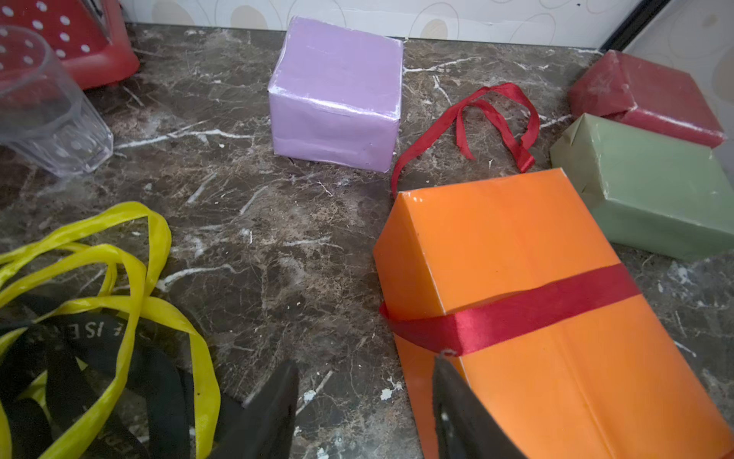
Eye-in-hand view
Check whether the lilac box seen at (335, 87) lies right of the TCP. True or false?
False

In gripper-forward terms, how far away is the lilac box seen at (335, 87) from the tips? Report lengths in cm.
22.4 centimeters

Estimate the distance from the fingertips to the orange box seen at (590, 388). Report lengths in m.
0.126 meters

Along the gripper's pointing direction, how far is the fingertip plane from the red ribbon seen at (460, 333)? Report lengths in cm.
3.5 centimeters

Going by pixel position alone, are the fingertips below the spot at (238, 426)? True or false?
False

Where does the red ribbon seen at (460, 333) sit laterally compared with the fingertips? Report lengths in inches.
Right 2.0 inches

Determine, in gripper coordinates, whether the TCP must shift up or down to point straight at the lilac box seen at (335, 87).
Up

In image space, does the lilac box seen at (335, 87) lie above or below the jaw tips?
Above

